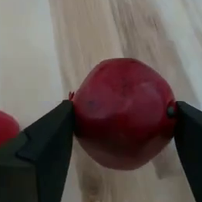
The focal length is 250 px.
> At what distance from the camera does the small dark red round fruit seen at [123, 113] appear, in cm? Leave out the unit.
9.2
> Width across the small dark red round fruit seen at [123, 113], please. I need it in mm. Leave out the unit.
43
